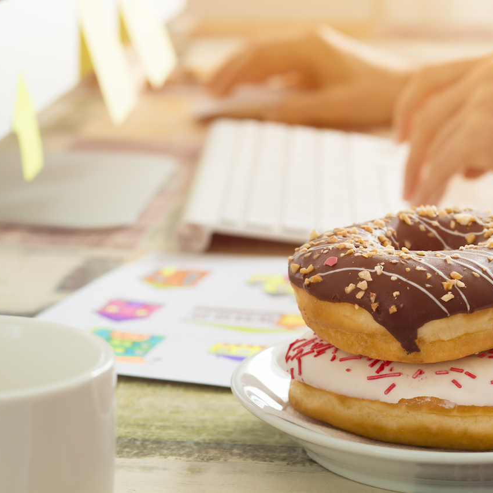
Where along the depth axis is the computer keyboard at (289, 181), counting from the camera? The depth is 658 mm.
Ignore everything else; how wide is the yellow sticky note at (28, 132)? That'd be about 13 mm.
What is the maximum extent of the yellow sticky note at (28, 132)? Looks like 53 mm.
